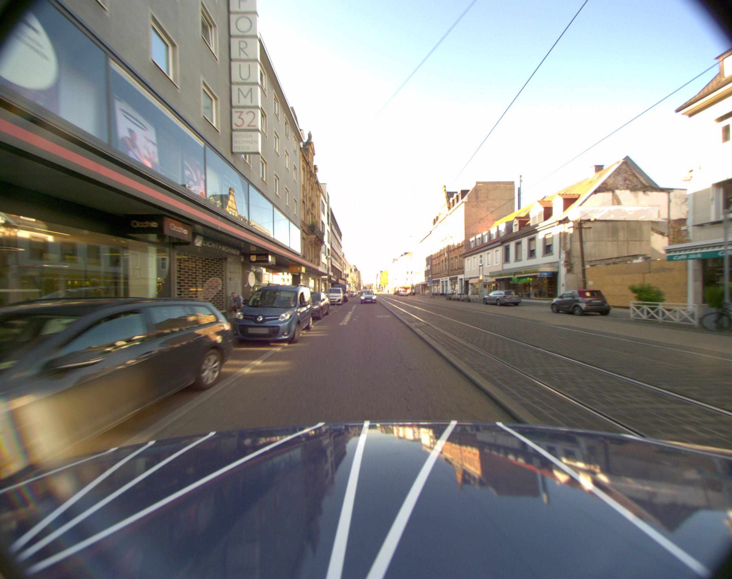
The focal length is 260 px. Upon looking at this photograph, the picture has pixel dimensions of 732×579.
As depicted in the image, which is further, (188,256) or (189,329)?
(188,256)

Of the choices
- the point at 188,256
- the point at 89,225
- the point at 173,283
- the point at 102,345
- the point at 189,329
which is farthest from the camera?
the point at 188,256

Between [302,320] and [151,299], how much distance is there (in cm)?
462

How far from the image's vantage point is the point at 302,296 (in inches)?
363

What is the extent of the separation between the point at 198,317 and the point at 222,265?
8.47 m

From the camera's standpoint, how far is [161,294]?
809 centimetres

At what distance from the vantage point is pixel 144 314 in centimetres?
334

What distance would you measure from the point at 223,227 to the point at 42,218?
3.92 metres

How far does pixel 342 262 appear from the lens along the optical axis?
234 ft

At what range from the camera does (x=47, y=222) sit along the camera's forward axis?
5231 millimetres

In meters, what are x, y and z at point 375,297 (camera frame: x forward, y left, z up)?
(30.79, -0.92, -0.64)

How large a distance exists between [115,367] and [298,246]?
2233cm

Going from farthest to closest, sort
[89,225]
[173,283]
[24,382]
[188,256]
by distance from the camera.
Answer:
[188,256] → [173,283] → [89,225] → [24,382]

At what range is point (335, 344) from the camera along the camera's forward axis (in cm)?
808

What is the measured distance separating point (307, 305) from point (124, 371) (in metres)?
6.79

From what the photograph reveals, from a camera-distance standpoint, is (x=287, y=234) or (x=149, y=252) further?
(x=287, y=234)

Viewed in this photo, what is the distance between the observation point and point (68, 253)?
927 centimetres

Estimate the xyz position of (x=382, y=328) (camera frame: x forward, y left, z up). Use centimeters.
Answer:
(1120, -66, -158)

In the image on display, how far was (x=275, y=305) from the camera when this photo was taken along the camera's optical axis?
401 inches

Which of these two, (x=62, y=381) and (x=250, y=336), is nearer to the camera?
(x=62, y=381)

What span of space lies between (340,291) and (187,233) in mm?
22580

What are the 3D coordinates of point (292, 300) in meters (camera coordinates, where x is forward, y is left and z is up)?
(8.48, 2.47, -0.28)

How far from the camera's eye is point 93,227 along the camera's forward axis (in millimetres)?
6115
